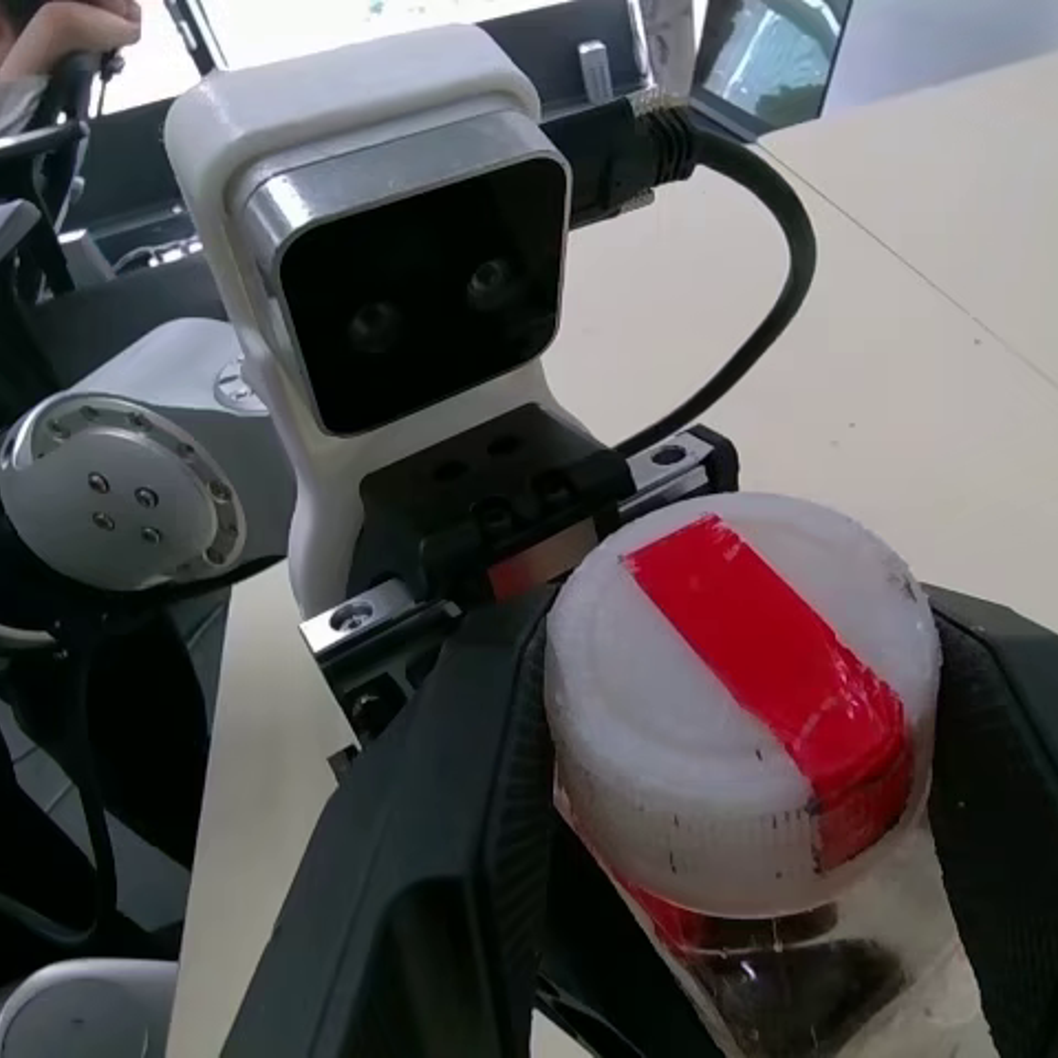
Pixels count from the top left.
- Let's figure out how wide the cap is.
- 35mm
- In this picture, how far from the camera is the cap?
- 80mm
